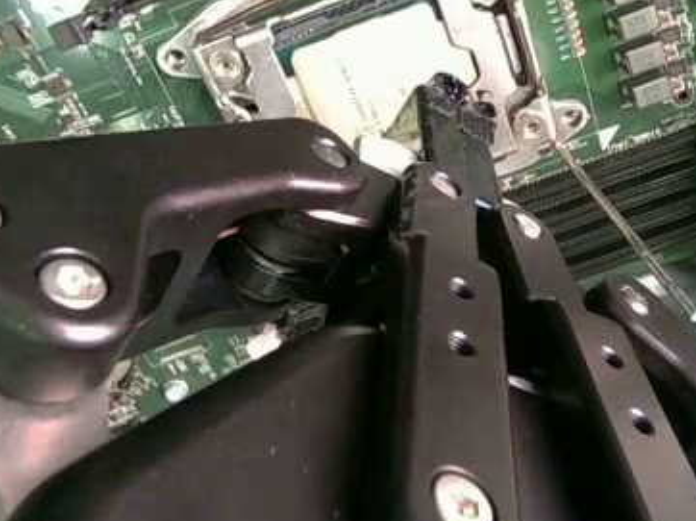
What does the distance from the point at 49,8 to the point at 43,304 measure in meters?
0.142

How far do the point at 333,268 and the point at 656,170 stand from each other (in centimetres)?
14.0

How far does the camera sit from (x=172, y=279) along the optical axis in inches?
3.96

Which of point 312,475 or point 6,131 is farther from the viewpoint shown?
point 6,131

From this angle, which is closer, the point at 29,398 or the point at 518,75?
the point at 29,398

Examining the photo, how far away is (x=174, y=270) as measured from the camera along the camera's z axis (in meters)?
0.099

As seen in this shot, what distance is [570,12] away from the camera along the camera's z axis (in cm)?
19.2

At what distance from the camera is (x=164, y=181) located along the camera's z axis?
0.093 meters

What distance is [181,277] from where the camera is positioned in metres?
0.102

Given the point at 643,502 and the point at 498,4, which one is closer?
the point at 643,502

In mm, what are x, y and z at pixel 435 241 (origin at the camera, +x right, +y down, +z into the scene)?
(12, -3, 105)

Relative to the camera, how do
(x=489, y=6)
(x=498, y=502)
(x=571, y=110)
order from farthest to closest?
(x=571, y=110) → (x=489, y=6) → (x=498, y=502)

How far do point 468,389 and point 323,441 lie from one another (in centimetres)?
1.6

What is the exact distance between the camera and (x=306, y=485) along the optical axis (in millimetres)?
71

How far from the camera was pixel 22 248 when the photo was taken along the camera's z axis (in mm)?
75

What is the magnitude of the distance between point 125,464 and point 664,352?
7.5 centimetres

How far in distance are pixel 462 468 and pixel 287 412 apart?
1.8 cm

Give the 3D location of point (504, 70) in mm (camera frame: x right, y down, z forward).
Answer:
(41, -50, 193)

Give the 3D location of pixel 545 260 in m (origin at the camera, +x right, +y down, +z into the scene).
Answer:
(0.031, 0.000, 0.118)

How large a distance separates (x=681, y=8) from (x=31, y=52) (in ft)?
0.559

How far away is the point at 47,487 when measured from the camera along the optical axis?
6.4 centimetres

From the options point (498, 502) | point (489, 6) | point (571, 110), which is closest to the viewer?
point (498, 502)

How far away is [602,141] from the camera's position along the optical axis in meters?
0.214
